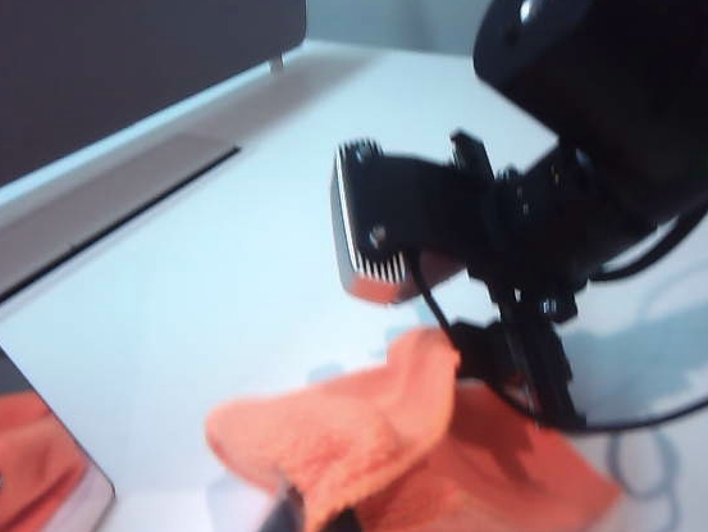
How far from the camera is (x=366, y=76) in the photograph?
96.4cm

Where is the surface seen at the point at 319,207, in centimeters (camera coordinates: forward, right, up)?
(58.3, -3.5, 5.9)

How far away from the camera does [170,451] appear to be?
1.111 feet

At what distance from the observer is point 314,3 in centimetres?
119.0

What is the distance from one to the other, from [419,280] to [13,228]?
462 millimetres

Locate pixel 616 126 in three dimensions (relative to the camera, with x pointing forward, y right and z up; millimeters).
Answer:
(195, 88, 47)

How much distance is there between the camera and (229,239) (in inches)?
20.98

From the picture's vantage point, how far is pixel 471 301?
43.9cm

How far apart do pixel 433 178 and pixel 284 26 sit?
2.614 ft

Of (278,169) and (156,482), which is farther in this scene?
(278,169)

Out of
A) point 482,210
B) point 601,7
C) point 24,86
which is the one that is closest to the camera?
point 601,7

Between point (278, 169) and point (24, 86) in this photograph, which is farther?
point (278, 169)

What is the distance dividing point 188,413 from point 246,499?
0.246 feet

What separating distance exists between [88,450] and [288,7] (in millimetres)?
810

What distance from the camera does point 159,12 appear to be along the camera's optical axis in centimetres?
70.3

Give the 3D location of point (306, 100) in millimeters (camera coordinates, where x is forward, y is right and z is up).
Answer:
(860, -69, 242)

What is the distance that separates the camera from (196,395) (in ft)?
1.228

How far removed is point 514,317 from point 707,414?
0.585 feet

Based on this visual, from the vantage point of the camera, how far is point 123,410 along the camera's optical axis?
0.365 meters

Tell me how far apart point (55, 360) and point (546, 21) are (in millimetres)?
370

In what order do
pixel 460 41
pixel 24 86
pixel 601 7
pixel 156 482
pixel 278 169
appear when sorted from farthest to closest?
pixel 460 41 → pixel 278 169 → pixel 24 86 → pixel 156 482 → pixel 601 7

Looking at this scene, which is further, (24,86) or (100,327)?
(24,86)

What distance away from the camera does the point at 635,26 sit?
0.570 ft
